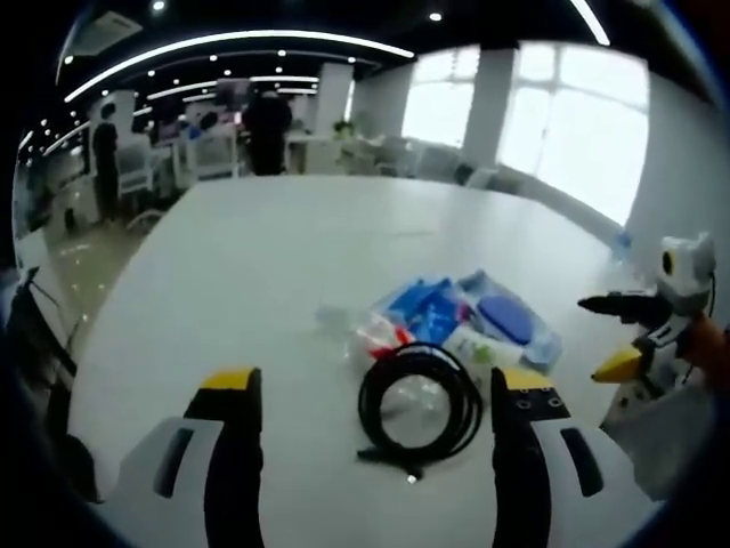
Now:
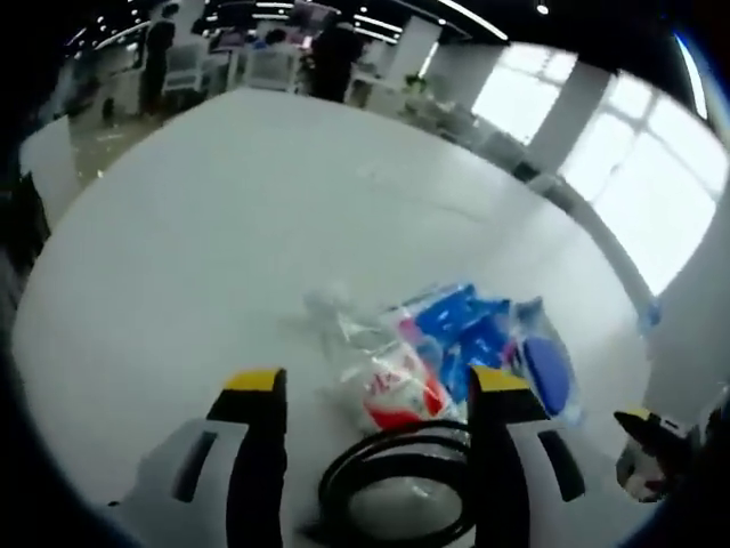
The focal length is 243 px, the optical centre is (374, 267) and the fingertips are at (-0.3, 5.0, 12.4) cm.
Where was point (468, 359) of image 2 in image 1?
[428, 321]
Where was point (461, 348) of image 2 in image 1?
[422, 316]
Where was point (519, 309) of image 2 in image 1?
[461, 282]
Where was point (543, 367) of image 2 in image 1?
[499, 315]
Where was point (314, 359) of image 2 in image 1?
[332, 347]
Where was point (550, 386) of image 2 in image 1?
[512, 327]
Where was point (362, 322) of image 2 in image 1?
[356, 319]
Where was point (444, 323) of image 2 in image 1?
[405, 304]
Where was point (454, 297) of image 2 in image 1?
[408, 287]
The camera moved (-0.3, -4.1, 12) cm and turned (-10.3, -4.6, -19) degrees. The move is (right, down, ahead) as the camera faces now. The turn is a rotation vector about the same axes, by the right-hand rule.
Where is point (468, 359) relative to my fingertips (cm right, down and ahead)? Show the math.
Same point in image 1: (428, 321)
Lens distortion: too large to triangulate
Depth by eye ≈ 20.0 cm
Right of the camera ≈ 8.6 cm
Down from the camera ≈ 8.4 cm
From the fingertips = (right, down, depth) - fingertips = (8.6, 8.4, 20.0) - (-0.3, 5.0, 12.4) = (8.9, 3.4, 7.6) cm
Between the fingers? no
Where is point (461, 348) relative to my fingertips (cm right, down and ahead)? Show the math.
Same point in image 1: (422, 316)
Lens distortion: too large to triangulate
Depth by eye ≈ 20.2 cm
Right of the camera ≈ 7.9 cm
Down from the camera ≈ 7.4 cm
From the fingertips = (right, down, depth) - fingertips = (7.9, 7.4, 20.2) - (-0.3, 5.0, 12.4) = (8.2, 2.4, 7.8) cm
Between the fingers? no
